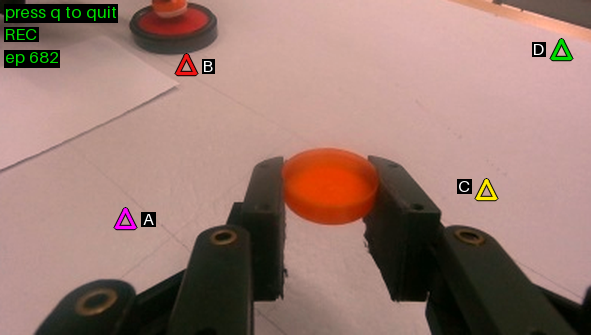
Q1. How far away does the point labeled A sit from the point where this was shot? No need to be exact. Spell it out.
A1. one hundred fifty-five millimetres

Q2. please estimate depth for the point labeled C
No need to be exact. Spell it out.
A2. one hundred eighty-three millimetres

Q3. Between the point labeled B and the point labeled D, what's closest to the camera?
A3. the point labeled B

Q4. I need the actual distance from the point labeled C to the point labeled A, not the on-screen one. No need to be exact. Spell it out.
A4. one hundred ninety millimetres

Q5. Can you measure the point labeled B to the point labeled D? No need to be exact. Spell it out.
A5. three hundred forty-one millimetres

